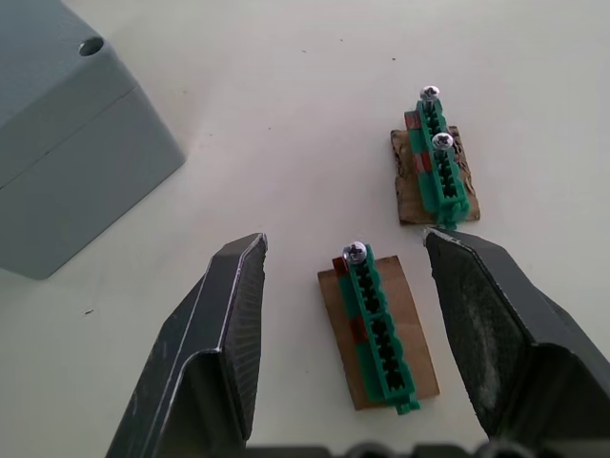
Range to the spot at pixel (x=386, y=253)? 13.2 centimetres
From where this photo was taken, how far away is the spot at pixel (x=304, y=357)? 12.0 centimetres
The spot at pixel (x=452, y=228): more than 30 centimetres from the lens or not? no
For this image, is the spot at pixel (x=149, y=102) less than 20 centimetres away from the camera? yes
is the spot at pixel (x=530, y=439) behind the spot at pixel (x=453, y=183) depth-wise no
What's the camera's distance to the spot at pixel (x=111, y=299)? 13.7 centimetres
